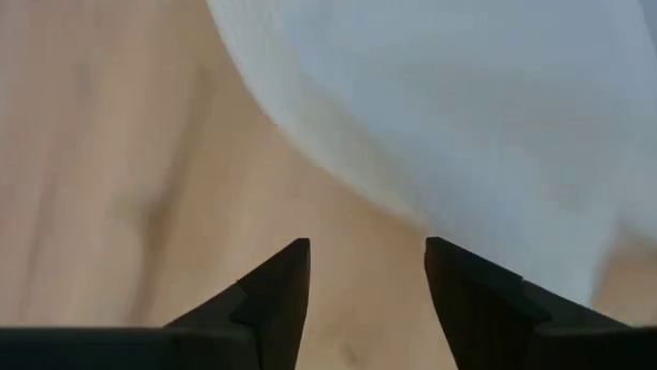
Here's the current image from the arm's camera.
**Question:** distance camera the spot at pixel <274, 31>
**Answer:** Close to 7.4 inches.

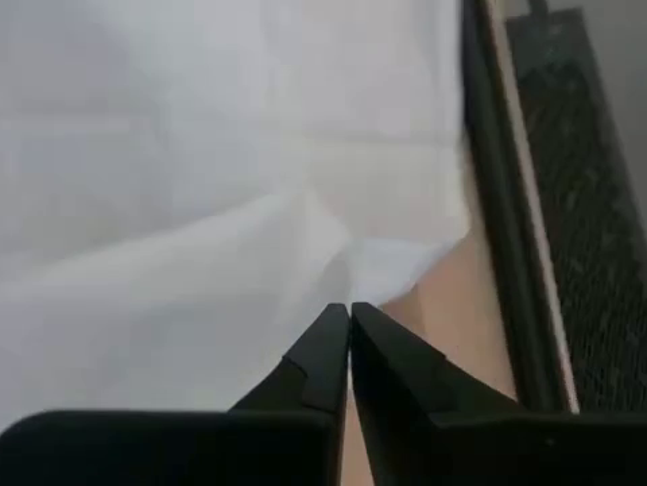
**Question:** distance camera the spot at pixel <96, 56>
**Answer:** Close to 8.2 inches.

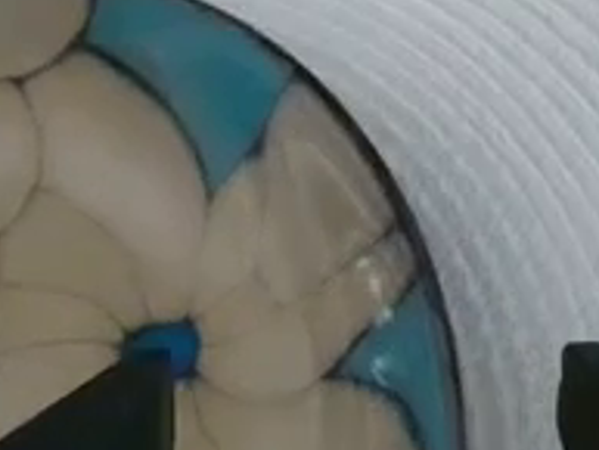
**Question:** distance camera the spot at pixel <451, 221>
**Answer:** Close to 7.3 inches.

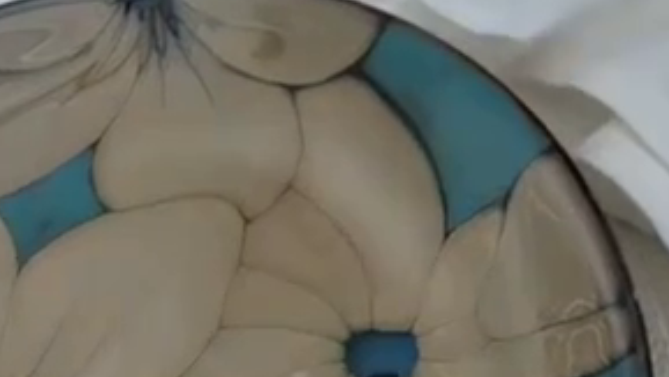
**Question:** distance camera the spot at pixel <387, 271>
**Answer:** Close to 6.5 inches.

